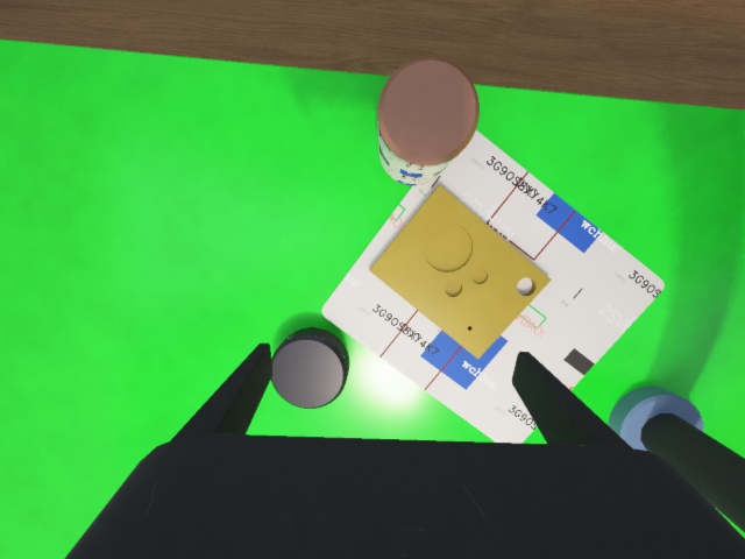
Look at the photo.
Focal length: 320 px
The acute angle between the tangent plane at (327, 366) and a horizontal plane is 0 deg.
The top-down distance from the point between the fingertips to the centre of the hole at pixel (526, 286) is 15.1 centimetres.
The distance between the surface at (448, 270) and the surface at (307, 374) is 18.9 centimetres.
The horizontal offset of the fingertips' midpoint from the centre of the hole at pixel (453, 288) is 7.4 centimetres.
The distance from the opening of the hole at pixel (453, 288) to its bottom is 0.5 centimetres.
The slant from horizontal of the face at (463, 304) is 0 deg.
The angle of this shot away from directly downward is 9 deg.
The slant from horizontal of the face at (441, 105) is 0 deg.
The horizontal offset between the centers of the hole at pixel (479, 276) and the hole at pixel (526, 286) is 5.2 centimetres.
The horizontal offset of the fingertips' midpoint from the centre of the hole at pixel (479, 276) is 10.0 centimetres.
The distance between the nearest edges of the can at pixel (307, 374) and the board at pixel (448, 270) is 8.4 centimetres.
